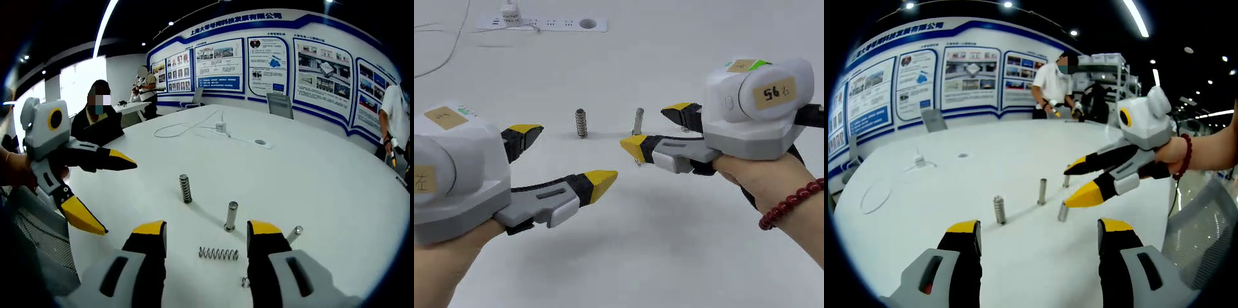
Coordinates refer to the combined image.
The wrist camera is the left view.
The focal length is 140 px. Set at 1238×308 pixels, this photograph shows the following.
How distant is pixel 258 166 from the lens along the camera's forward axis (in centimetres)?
32.4

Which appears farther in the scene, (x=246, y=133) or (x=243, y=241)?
(x=246, y=133)

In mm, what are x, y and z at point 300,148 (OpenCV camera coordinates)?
(349, -41, 417)

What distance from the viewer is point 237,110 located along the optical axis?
37.40 inches

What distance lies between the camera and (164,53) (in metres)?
2.806

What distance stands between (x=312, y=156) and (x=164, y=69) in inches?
160.09

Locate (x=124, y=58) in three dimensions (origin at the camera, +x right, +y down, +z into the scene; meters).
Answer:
(-2.714, -3.282, 2.872)

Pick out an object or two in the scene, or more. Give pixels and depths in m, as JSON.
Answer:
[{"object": "loose spring", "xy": [218, 253], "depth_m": 0.149}, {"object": "fitted spring", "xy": [186, 191], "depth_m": 0.221}]

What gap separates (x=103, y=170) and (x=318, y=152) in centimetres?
73.9

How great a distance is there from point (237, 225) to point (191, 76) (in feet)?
10.395

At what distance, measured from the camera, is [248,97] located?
6.749ft

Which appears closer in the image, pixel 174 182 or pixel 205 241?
pixel 205 241

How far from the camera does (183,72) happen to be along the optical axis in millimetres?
2744

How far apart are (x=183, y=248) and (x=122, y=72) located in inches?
194.80

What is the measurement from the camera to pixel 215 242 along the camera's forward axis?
16.6 cm

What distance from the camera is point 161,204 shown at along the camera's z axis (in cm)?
22.7

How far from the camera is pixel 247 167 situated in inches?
12.81

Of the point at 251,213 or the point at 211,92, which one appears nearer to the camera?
the point at 251,213
